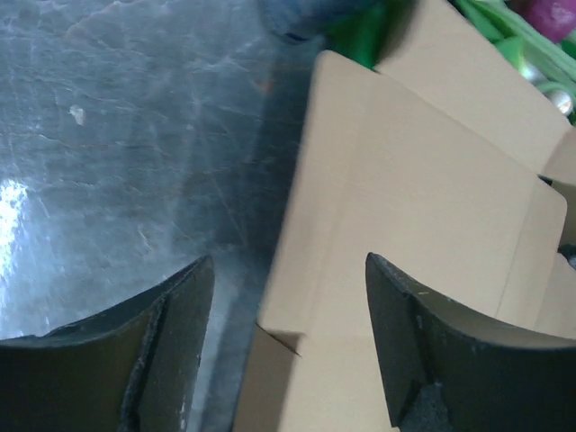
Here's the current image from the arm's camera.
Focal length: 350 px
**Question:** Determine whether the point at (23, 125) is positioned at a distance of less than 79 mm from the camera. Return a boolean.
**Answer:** false

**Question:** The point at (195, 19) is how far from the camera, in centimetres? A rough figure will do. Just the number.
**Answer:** 23

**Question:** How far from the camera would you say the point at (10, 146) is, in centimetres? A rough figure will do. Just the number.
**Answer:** 19

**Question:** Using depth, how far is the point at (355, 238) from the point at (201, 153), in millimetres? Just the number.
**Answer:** 120

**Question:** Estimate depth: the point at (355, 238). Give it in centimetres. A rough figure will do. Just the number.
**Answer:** 23

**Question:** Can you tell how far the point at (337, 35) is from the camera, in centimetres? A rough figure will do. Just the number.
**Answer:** 27

